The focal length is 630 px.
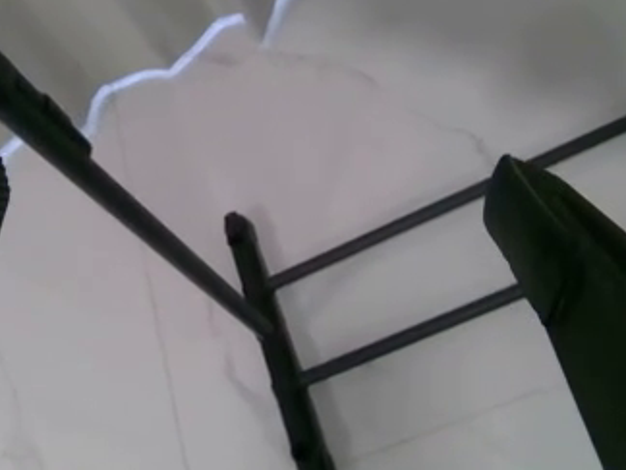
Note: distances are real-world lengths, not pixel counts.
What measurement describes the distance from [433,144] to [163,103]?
0.51m

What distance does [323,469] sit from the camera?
0.76 meters

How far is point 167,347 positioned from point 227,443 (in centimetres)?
17.0

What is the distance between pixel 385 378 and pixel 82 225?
0.58m

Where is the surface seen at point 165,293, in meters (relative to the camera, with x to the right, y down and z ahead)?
(-0.230, 0.091, 0.957)

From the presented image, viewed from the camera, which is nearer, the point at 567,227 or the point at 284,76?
the point at 567,227

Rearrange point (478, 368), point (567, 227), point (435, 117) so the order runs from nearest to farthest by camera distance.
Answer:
point (567, 227)
point (478, 368)
point (435, 117)

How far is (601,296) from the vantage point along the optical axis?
0.18 meters

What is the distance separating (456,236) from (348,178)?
179 millimetres

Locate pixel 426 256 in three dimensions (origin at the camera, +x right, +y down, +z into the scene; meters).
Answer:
(0.142, 0.027, 0.867)

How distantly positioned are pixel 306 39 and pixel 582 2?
1.368ft

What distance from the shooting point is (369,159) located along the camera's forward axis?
957 mm

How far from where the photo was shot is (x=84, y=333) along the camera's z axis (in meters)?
0.97

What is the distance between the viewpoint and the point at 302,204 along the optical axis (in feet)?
3.14

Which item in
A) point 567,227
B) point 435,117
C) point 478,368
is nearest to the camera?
point 567,227

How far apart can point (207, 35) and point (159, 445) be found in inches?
29.47

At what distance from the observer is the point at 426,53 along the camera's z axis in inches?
39.71

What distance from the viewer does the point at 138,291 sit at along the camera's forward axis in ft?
3.20

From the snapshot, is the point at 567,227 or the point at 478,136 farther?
the point at 478,136

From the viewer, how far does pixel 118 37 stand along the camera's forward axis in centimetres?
111.1

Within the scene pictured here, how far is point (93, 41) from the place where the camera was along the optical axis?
3.636ft

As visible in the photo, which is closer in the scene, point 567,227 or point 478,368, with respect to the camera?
point 567,227

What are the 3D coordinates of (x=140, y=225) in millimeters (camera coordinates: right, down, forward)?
(-157, -8, 552)
